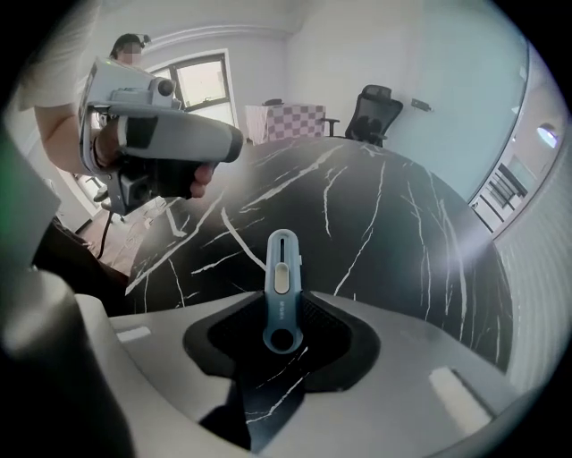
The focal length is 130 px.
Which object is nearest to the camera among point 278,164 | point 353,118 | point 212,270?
point 212,270

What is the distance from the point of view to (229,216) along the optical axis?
0.602 ft

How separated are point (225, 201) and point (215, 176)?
0.103 metres

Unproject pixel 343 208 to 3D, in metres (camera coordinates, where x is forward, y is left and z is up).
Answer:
(0.188, -0.084, 0.025)

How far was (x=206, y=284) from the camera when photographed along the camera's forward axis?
12.1 cm

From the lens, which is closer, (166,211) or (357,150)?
(166,211)

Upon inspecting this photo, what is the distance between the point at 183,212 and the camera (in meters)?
0.193

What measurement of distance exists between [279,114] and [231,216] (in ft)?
4.034

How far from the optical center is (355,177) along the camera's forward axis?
244 mm

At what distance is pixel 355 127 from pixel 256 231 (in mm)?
1794

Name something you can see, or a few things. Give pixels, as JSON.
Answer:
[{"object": "knife", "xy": [281, 277]}]

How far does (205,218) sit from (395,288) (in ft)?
0.841

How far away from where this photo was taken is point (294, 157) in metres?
0.303

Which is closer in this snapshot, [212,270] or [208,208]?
[212,270]

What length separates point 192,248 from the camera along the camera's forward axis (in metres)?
0.149

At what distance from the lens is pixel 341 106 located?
4.463 ft

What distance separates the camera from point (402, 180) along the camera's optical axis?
0.814 feet

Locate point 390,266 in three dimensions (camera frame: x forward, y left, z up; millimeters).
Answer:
(128, -118, -46)
